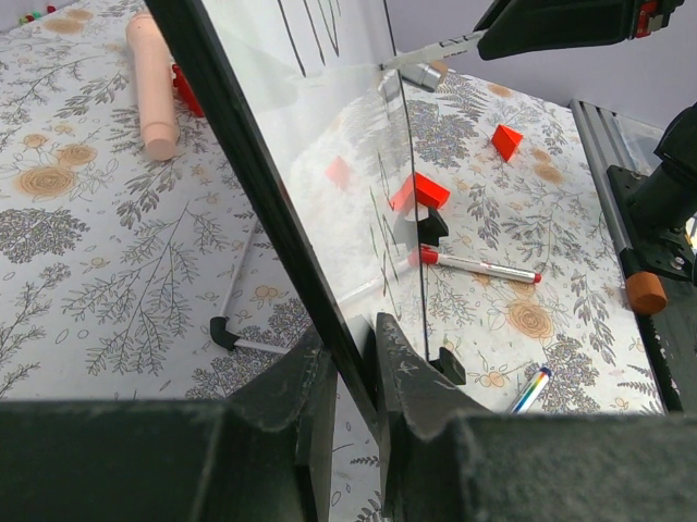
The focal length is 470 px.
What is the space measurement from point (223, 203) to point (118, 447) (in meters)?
0.392

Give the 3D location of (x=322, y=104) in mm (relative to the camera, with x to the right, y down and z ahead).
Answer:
(-6, -38, 115)

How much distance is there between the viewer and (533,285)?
0.425 meters

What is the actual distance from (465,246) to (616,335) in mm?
154

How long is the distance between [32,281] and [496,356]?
1.091 feet

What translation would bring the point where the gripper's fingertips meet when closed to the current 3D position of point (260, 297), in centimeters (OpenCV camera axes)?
(-6.7, 0.7, 19.8)

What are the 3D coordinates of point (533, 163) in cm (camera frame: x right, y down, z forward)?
(23.4, -12.3, 58.7)

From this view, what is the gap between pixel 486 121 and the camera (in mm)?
639

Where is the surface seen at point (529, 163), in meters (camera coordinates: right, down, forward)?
(0.229, -0.123, 0.585)

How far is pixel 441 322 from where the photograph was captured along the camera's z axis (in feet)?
1.212

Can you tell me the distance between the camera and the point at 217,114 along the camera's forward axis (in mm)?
69

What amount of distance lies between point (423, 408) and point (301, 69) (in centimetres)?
7.3

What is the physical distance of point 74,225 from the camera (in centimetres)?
35.5

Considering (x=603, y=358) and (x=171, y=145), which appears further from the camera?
(x=171, y=145)

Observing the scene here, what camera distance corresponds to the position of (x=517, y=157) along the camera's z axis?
1.935 feet

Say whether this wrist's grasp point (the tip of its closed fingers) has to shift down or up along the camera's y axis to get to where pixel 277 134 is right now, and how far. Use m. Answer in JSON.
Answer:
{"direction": "up", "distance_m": 0.042}

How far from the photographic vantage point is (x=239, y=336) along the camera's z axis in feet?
1.035

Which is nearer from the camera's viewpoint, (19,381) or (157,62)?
(19,381)

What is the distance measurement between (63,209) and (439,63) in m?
0.533

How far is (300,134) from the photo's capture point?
0.095 meters

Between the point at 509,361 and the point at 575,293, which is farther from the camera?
the point at 575,293

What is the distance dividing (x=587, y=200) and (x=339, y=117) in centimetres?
51.4

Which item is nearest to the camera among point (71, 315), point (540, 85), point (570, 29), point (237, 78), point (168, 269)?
point (237, 78)

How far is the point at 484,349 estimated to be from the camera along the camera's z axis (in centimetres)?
35.9

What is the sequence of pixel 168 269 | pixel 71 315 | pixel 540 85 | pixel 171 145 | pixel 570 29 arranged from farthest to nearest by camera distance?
pixel 540 85
pixel 171 145
pixel 168 269
pixel 71 315
pixel 570 29

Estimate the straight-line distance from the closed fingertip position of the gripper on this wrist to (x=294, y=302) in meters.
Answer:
0.206

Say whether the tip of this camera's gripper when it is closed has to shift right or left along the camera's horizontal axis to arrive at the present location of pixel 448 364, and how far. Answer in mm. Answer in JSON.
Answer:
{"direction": "right", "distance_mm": 64}
